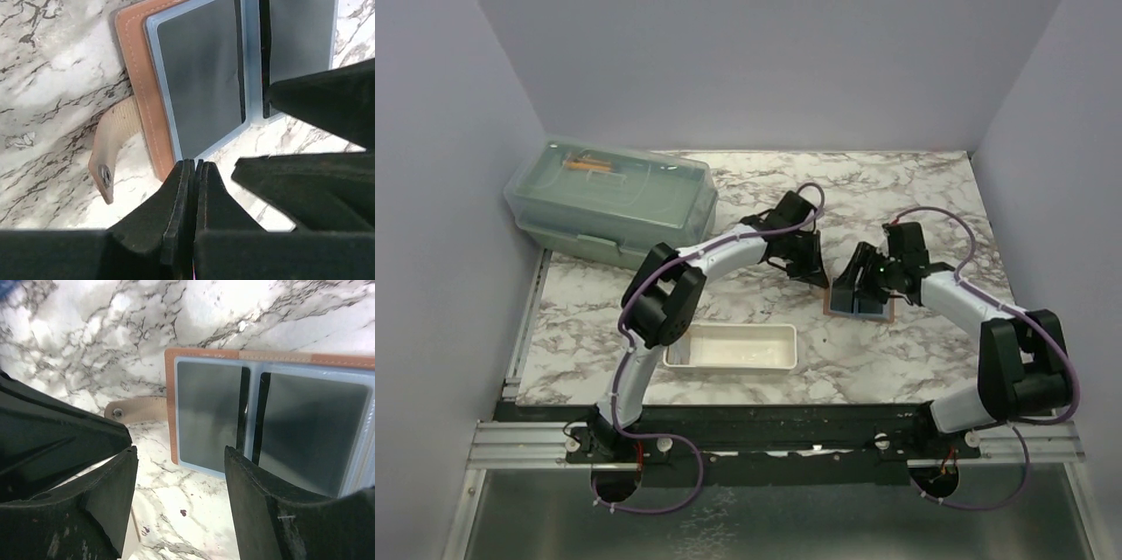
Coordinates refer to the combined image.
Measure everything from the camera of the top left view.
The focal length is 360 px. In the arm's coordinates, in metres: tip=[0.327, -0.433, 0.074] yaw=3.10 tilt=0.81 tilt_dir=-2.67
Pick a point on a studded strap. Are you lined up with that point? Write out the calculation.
Studded strap: at (106, 162)
Where the gripper would land if lowered straight down: (133, 124)
Offset right in the image: about -0.027 m
Offset up in the image: about 0.001 m
Image right, in the arm's axes = (cos(yaw), sin(yaw)) = (cos(3.10), sin(3.10)) = (-0.999, 0.042)
Image up, in the arm's axes = (-sin(yaw), cos(yaw)) = (-0.042, -0.999)
Move = offset right * image right + offset up * image up = -0.027 * (-0.999, 0.042) + 0.001 * (-0.042, -0.999) = (0.027, -0.002) m
Goal = tip + move = (0.327, -0.433) + (0.027, -0.002) = (0.354, -0.435) m
Distance to move = sqrt(0.027^2 + (-0.002)^2) = 0.027 m
Lined up (within 0.02 m)? 0.027 >= 0.02, so no
